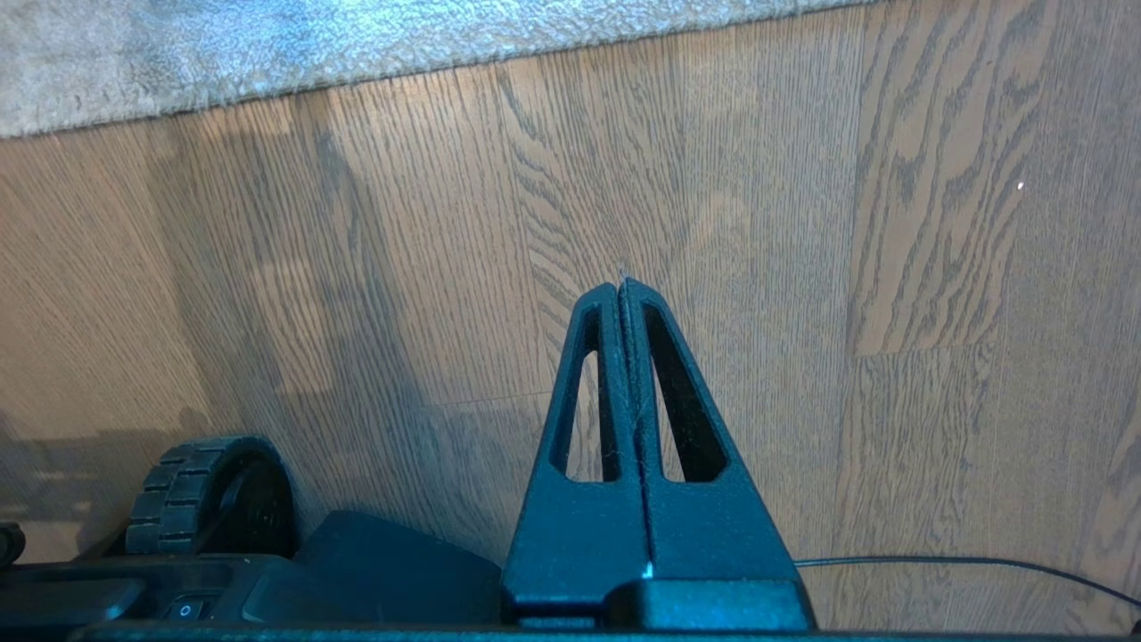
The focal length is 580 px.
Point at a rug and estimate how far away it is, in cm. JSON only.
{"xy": [109, 61], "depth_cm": 39.2}
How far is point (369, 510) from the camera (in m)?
0.57
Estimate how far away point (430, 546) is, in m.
0.53
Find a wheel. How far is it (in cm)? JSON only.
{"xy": [216, 497], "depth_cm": 44.4}
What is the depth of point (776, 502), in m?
0.55
